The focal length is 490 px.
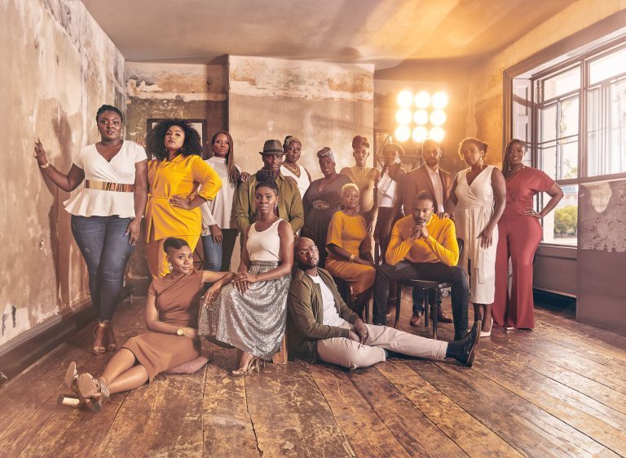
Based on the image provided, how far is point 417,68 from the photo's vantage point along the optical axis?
6.98 metres

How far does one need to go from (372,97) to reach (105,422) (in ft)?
18.8

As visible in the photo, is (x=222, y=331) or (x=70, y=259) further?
(x=70, y=259)

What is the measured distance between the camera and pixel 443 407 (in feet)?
8.18

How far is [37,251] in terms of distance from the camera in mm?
3605

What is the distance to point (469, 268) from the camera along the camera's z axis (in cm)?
429

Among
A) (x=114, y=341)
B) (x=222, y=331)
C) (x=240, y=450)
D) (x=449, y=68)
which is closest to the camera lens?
(x=240, y=450)

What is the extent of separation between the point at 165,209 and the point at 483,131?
482cm

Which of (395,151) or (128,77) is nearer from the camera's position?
(395,151)

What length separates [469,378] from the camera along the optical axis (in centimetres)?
297

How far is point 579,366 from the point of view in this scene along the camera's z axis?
10.8 ft

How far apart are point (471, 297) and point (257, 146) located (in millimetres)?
3613

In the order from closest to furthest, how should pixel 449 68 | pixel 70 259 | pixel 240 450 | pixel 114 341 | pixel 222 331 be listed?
pixel 240 450 → pixel 222 331 → pixel 114 341 → pixel 70 259 → pixel 449 68

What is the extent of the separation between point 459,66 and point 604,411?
554cm

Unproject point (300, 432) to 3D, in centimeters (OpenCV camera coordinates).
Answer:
(-6, 91, 219)

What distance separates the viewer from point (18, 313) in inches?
129

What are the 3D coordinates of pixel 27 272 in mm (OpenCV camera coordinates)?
(-2014, 305, 3432)

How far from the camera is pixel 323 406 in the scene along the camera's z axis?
2.50 m

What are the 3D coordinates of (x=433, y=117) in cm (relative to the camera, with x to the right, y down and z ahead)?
(177, -163, 715)

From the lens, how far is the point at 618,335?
13.7 ft

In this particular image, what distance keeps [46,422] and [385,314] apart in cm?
240

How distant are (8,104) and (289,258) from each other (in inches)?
80.9
